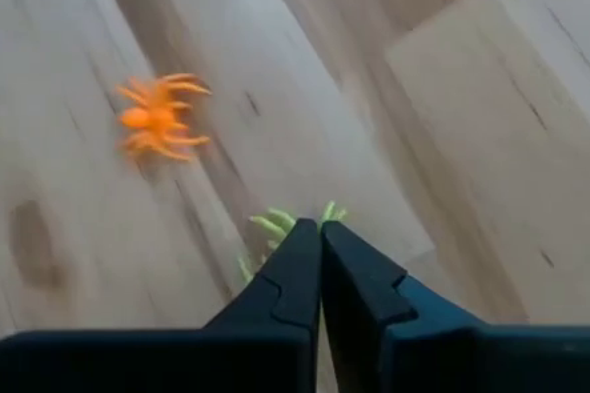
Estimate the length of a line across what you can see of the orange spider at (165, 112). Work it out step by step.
Real span ≈ 2.4 cm
Edge pixels: (162, 78), (169, 156)
Span in pixels = √((169 − 162)² + (156 − 78)²) = 78 px
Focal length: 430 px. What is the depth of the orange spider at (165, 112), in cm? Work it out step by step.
Distance from the camera = focal length × real span / span in pixels = 430 × 2.4 / 78 = 13.2 cm
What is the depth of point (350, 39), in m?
0.113
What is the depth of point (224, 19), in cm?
12.3
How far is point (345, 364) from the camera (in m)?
0.080
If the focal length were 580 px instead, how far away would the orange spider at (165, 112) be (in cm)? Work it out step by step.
Distance from the camera = focal length × real span / span in pixels = 580 × 2.4 / 78 = 17.8 cm
